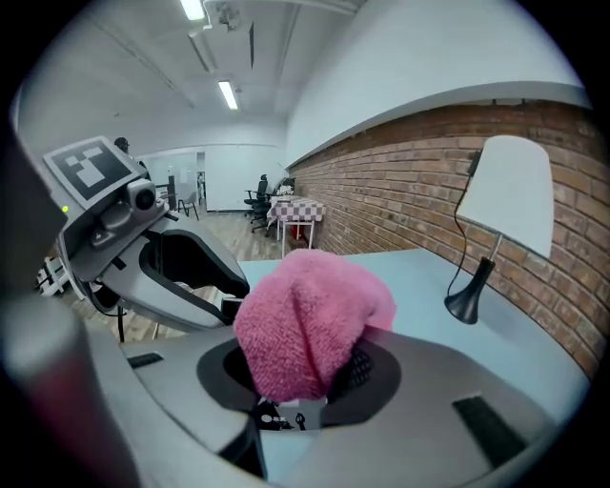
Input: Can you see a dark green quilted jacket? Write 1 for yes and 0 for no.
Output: 0
Input: What is the depth value of point (241, 172)? Answer in centimetres.
Output: 354.1
Input: Depth estimate for the bunched pink cloth at (305, 315), please. Answer in centimetres.
Output: 6.1
